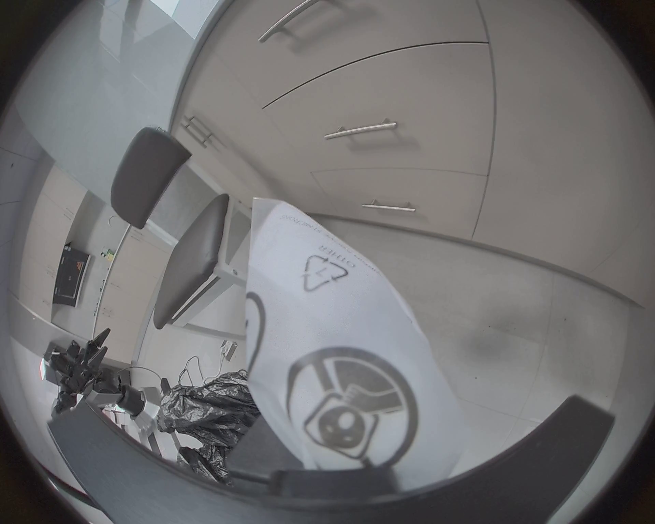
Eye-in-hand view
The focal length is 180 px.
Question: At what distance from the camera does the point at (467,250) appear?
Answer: 496 millimeters

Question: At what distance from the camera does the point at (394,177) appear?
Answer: 373 millimeters

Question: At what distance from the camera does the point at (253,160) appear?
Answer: 562 millimeters

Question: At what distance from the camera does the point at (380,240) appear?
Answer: 676 millimeters

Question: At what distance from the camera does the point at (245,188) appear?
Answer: 844 millimeters

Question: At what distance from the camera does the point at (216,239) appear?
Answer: 375 millimeters

